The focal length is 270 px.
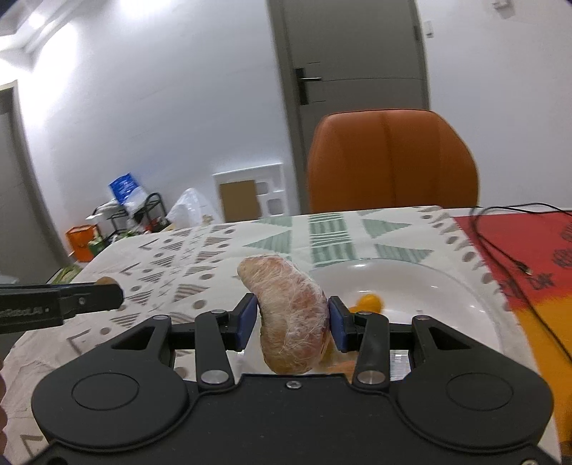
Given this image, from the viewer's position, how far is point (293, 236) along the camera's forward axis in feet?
1.331

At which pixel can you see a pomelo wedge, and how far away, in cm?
[291, 315], 12.7 cm

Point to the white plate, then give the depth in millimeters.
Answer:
(447, 286), 216 millimeters

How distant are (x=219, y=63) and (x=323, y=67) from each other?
0.629 meters

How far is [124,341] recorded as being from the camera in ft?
0.221

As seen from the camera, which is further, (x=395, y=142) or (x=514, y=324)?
(x=395, y=142)

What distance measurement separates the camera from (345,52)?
4.135 feet

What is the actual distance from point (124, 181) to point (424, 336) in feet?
6.733

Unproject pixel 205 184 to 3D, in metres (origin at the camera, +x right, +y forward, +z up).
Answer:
(-0.609, 1.729, 0.356)

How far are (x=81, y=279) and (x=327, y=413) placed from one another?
541 millimetres

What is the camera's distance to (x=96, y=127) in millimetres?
1536

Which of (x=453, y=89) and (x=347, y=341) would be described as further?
(x=453, y=89)

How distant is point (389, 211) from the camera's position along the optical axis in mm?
436

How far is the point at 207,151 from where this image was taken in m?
1.620

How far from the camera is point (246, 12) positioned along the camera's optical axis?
1.159 meters

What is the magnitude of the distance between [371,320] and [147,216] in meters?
1.869

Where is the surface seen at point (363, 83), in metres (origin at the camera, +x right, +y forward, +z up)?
(0.402, 1.346, 0.892)

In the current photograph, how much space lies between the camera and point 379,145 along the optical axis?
654 mm

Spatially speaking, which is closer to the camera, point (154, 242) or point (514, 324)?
point (514, 324)
